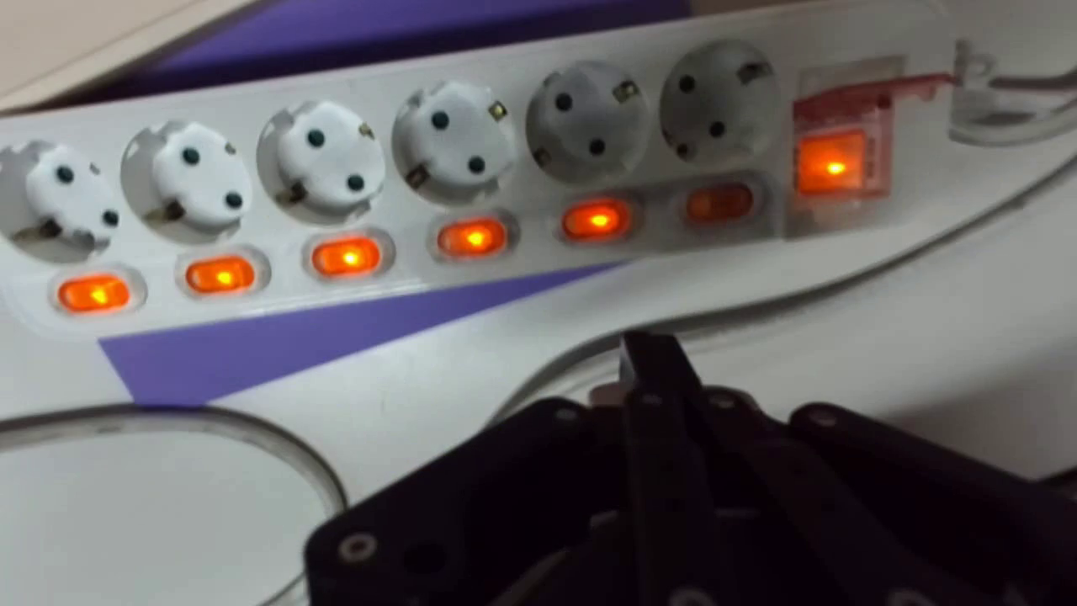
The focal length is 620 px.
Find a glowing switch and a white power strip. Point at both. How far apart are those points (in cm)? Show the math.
Glowing switch: at (597, 220), depth: about 20.5 cm
White power strip: at (412, 253), depth: about 20.6 cm
Offset across the image: about 6.3 cm
Depth offset = 20.6 - 20.5 = 0.1 cm
Straight-line distance = sqrt(offset across the image^2 + depth offset^2) = sqrt(6.3^2 + 0.1^2) = 6.3 cm
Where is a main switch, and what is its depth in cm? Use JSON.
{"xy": [833, 164], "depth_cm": 20.5}
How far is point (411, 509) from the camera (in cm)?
9.3
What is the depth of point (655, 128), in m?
0.195
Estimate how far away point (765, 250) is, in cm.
25.2
